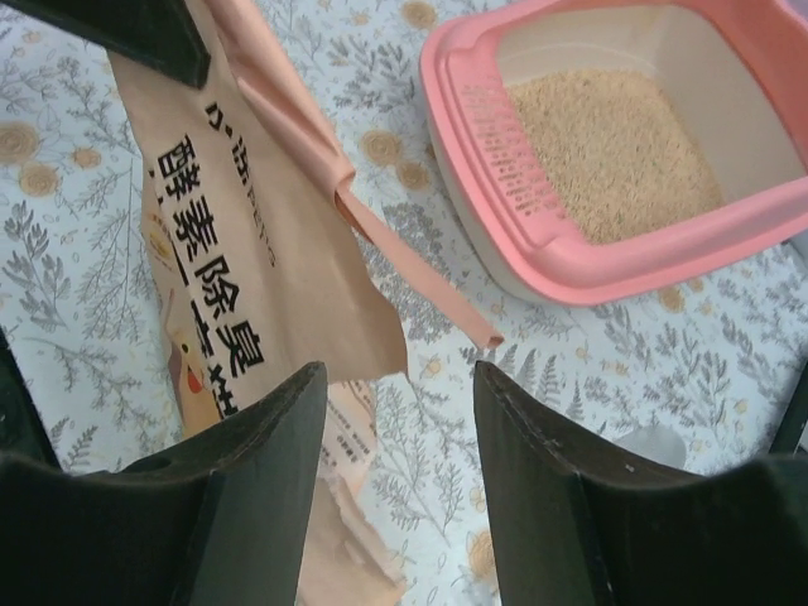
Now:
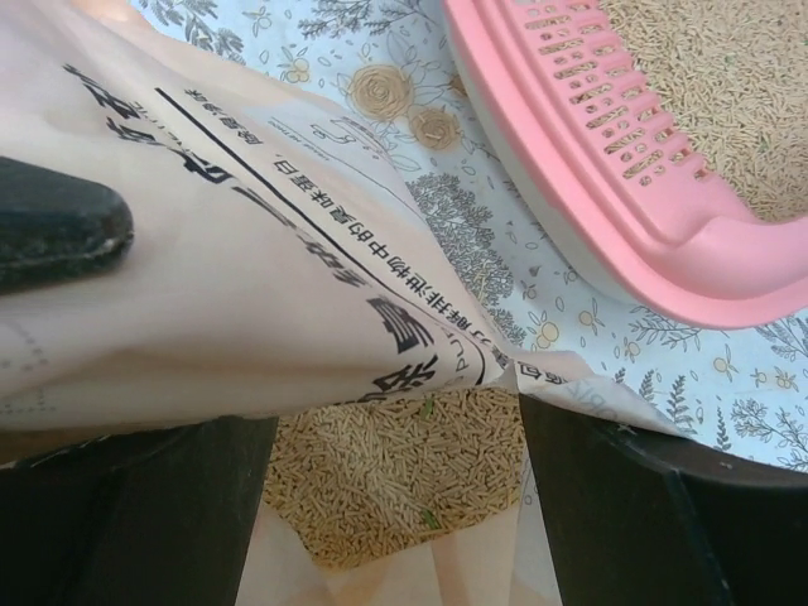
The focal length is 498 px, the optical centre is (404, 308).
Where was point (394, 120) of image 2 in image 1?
[387, 166]
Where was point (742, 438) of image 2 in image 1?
[590, 402]
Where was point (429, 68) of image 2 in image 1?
[414, 139]
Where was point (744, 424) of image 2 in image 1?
[591, 393]
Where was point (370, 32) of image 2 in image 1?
[379, 110]
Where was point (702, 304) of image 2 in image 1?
[554, 287]
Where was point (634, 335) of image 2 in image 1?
[526, 324]
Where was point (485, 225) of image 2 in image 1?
[437, 240]
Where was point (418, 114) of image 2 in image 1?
[403, 165]
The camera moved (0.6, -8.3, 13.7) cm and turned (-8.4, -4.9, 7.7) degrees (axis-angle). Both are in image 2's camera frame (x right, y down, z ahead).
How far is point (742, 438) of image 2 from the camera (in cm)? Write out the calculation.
Match in image 1: (590, 402)
Lens distortion: small
Without the rotation = (590, 402) rotated by (8.4, 4.9, -7.7) degrees = (644, 301)
Parallax in y = 301 - 438 = -137 px
Pixels from centre = 301 - 308 = -7 px
Depth = (focal length * move down - pixels from centre * move ahead) / parallax = (498 * (-8.3) - (-7) * 13.7) / (-137) = (-4133.4 - (-95.9)) / (-137) = -4037.5 / (-137) = 29.5 cm
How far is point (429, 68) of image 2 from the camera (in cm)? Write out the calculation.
Match in image 1: (414, 139)
Lens distortion: small
Without the rotation = (414, 139) rotated by (8.4, 4.9, -7.7) degrees = (429, 49)
Parallax in y = 49 - 68 = -19 px
Pixels from centre = 49 - 308 = -259 px
Depth = (focal length * move down - pixels from centre * move ahead) / parallax = (498 * (-8.3) - (-259) * 13.7) / (-19) = (-4133.4 - (-3548.3)) / (-19) = -585.1 / (-19) = 30.8 cm
